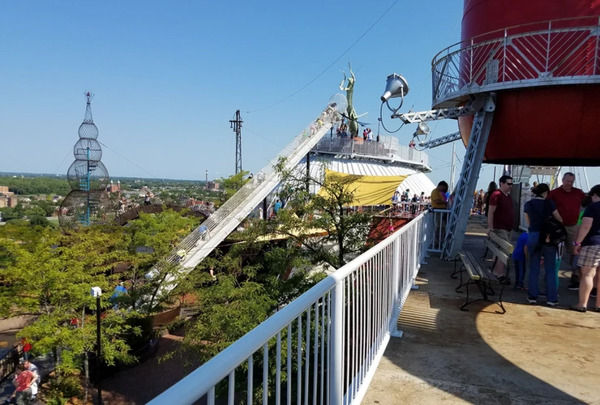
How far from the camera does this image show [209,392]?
1121 millimetres

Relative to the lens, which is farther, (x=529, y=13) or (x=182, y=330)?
(x=182, y=330)

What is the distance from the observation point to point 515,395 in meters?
3.47

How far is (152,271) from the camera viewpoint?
13898 mm

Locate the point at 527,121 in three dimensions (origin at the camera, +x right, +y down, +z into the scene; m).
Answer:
(5.43, -1.95, 8.83)

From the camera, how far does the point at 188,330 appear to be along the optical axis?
10.0 metres

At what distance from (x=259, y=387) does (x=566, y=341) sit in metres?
4.66

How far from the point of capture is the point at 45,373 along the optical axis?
482 inches

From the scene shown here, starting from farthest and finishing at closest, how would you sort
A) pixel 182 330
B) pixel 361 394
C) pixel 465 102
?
pixel 182 330, pixel 465 102, pixel 361 394

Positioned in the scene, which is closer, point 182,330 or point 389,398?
point 389,398

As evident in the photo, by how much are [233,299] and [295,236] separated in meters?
2.27

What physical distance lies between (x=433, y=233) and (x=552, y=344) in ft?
21.2

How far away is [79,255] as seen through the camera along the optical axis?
11.9m

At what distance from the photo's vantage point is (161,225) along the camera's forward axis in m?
16.4

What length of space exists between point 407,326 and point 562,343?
1879 mm

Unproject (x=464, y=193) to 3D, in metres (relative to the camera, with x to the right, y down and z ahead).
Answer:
(4.27, -0.22, 9.62)

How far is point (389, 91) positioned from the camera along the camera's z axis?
1206 centimetres

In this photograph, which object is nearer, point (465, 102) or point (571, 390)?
point (571, 390)

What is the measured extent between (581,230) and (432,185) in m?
40.8

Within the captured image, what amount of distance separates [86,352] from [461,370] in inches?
422

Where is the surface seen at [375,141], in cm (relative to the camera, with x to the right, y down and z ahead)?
(765, -617, 3728)

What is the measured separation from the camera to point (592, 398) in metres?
3.41

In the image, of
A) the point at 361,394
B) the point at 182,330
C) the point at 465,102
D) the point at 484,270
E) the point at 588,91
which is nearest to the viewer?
the point at 361,394
